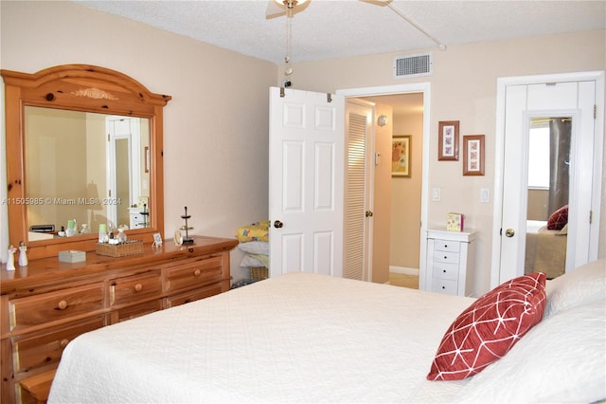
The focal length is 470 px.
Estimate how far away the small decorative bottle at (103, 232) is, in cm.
302.9
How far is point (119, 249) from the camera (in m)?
2.89
